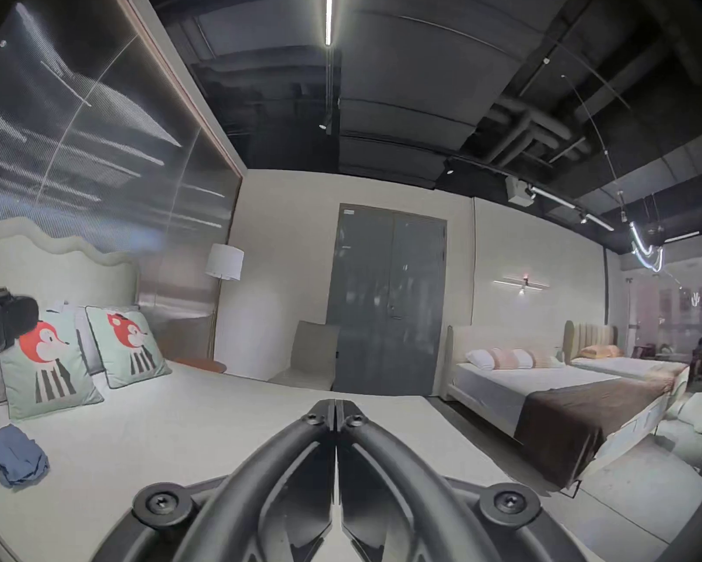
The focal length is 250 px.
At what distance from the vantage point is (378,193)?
3149 mm

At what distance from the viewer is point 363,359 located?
287.6cm

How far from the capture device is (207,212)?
2.34 metres

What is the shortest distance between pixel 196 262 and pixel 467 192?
3.65 meters

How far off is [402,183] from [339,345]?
2.28m

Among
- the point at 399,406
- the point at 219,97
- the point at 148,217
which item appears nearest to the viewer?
the point at 399,406

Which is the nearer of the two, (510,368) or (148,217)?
(148,217)

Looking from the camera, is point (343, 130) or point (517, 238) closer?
point (343, 130)

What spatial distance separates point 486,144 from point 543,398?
11.384 ft

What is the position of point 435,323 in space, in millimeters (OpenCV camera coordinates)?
(1076, 525, 3007)

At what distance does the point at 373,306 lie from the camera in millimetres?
2967

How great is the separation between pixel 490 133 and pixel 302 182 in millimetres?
2828

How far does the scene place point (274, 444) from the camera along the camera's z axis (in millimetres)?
69

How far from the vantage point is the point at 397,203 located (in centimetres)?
315.7

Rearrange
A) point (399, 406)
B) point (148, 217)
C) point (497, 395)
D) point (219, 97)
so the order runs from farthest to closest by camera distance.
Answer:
point (219, 97) → point (497, 395) → point (148, 217) → point (399, 406)

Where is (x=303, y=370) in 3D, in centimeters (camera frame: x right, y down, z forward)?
(-38.5, 72.9, 191.6)

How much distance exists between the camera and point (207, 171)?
2.17 meters

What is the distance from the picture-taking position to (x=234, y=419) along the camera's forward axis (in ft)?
2.48

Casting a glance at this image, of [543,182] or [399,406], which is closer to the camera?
[399,406]

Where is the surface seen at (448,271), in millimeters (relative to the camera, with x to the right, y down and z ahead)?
(1286, -138, 3102)

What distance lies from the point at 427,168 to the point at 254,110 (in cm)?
266.3

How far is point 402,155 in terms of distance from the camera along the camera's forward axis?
2.63m

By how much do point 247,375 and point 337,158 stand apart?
305.5 cm
